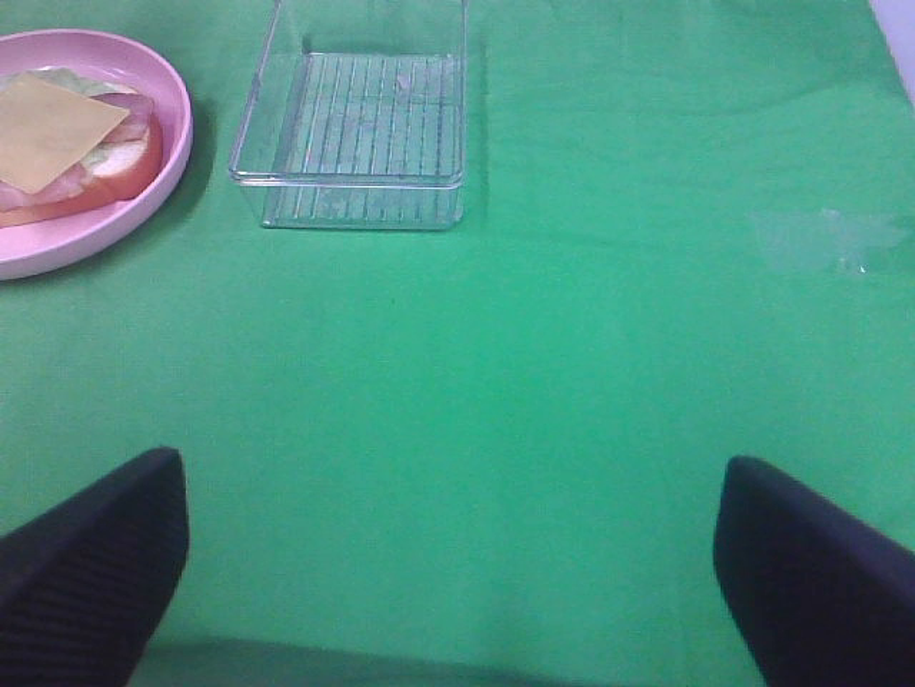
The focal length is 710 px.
> Left or right: which way must the jaws travel to line up with the plate near (39, 246)?
My answer: left.
> Robot self-check: advance 60 cm in gripper direction; still short of the plate near (39, 246)? Reply YES or NO.
NO.
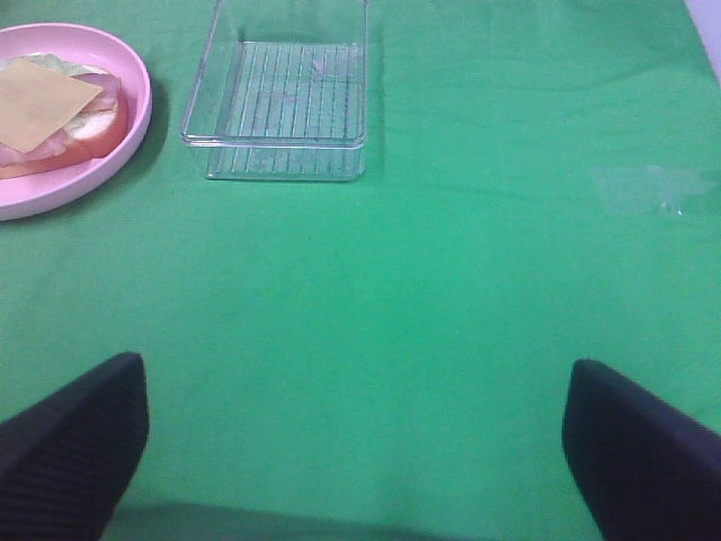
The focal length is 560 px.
> Left or right: which way must the jaws travel to line up with the plate near (30, 194)?
My answer: left.
> Robot self-check: advance 50 cm in gripper direction; still short of the plate near (30, 194)? Reply YES or NO.
NO.
